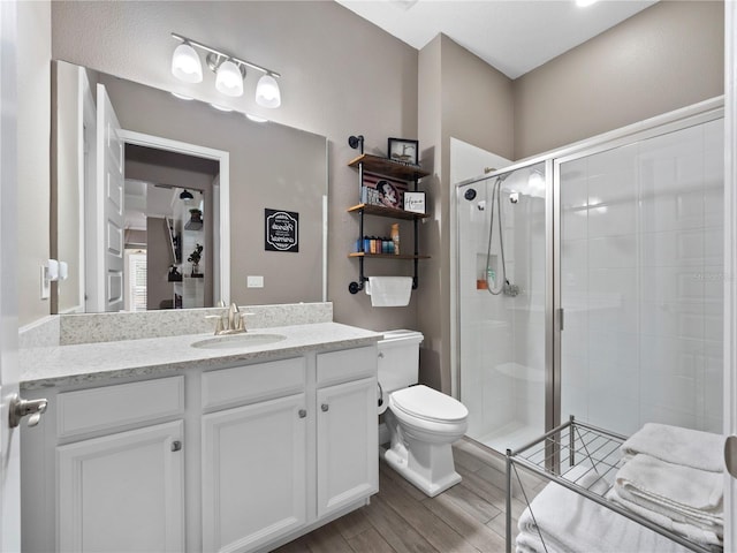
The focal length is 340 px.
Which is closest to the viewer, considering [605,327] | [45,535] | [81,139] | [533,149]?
[45,535]

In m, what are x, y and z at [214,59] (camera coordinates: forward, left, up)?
(1.74, 0.80, 1.12)

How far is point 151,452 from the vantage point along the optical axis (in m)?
1.08

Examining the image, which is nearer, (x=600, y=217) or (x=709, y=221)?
(x=709, y=221)

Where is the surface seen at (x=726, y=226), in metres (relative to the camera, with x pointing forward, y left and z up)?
(0.51, -0.54, 0.08)

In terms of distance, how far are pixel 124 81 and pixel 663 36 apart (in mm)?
3030

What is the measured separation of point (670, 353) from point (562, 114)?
1847 millimetres

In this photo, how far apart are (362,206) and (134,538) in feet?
5.81

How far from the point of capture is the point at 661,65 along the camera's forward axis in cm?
209

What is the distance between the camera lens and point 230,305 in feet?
5.55

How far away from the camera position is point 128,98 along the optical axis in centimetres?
152

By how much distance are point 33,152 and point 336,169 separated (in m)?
1.39

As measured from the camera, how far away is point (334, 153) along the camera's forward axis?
2.13m

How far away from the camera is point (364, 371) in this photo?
1.57m

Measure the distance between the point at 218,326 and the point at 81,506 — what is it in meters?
0.77

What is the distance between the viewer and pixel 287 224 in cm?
193

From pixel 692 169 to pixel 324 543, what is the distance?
2.49 metres

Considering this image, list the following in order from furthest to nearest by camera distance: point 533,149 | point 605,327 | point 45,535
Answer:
point 533,149, point 605,327, point 45,535

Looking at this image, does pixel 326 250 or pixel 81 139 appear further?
pixel 326 250

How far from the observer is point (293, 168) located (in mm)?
1964

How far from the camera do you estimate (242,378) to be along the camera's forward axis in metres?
1.24

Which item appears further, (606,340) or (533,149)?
(533,149)

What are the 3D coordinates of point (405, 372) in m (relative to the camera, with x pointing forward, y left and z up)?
(2.15, -0.24, -0.62)
